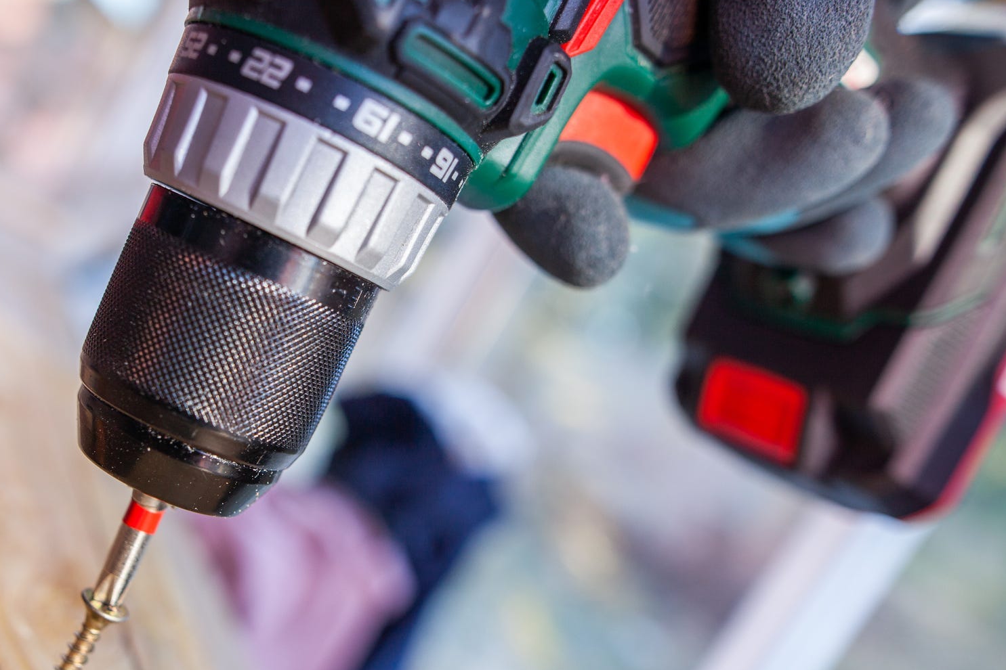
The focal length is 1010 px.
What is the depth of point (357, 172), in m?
0.148
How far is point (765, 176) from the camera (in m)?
0.201
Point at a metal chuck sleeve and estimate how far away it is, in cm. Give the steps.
Location: (212, 356)
Endpoints: (156, 496), (263, 231)
Size in pixels = √((263 - 156)² + (496 - 231)²) = 286 px
Physical size ≈ 4.4 cm
Distance = focal length · physical size / size in pixels = 1010 · 4.4 / 286 = 15.5 cm
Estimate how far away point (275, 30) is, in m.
0.147
